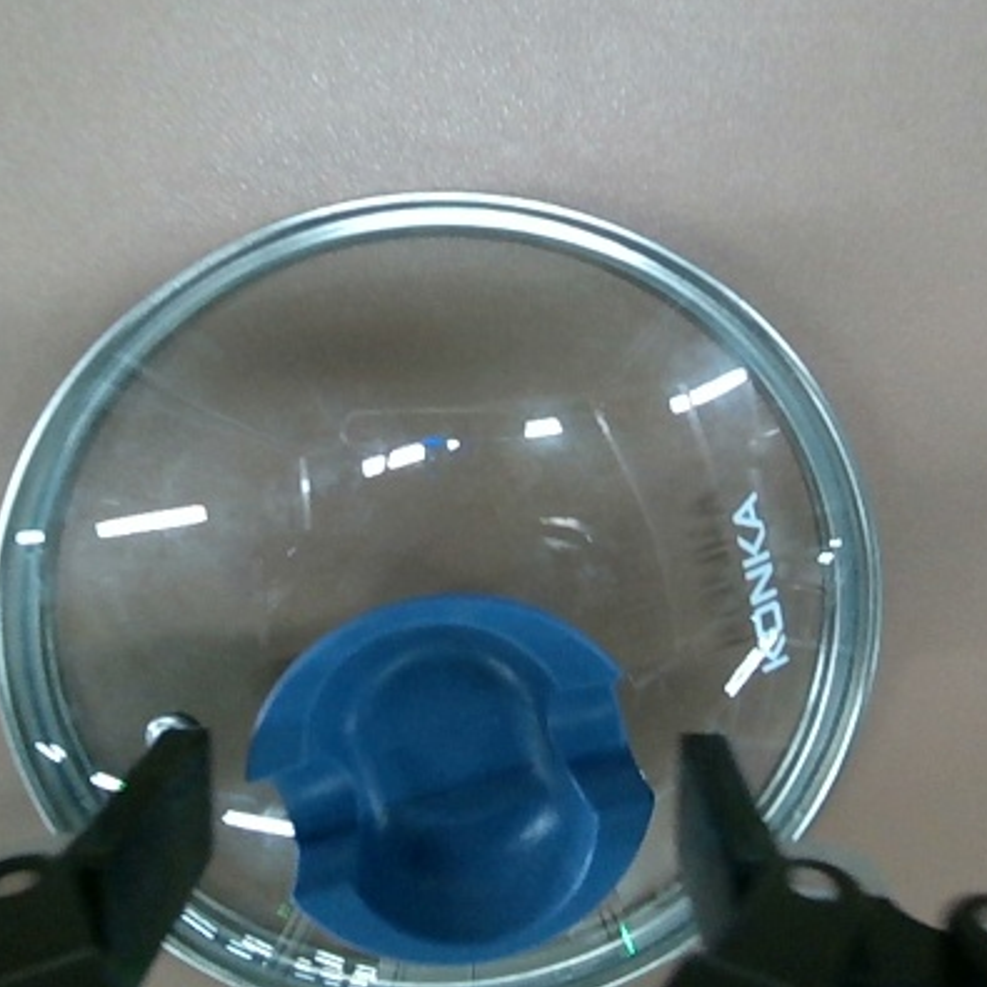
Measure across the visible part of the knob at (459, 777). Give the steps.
True span: about 5.4 cm
Opposite edges: (294, 823), (629, 731)
Apparent span = sqrt((629 - 294)^2 + (823 - 731)^2) = 347 px
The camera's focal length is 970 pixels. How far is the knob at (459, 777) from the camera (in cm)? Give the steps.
Depth = focal length * true span / apparent span = 970 * 5.4 / 347 = 15.1 cm
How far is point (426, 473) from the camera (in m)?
0.187
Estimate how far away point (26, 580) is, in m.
0.184
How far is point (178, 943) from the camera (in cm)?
19.8
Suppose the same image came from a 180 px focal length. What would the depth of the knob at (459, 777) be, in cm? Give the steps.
Depth = focal length * true span / apparent span = 180 * 5.4 / 347 = 2.8 cm
